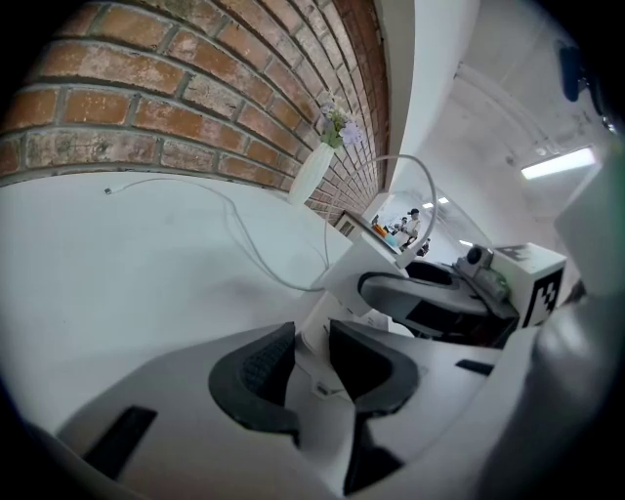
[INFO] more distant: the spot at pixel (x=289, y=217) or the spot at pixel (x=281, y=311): the spot at pixel (x=289, y=217)
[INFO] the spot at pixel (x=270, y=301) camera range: 15.1 centimetres
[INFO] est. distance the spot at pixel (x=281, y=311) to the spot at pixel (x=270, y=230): 15.9 centimetres
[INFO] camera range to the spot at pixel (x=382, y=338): 6.4 centimetres
